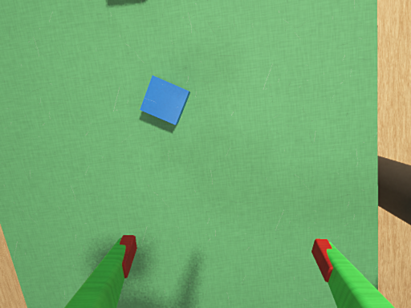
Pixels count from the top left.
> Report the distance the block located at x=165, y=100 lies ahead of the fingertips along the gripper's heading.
22.2 centimetres
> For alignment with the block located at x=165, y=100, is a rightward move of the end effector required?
nope
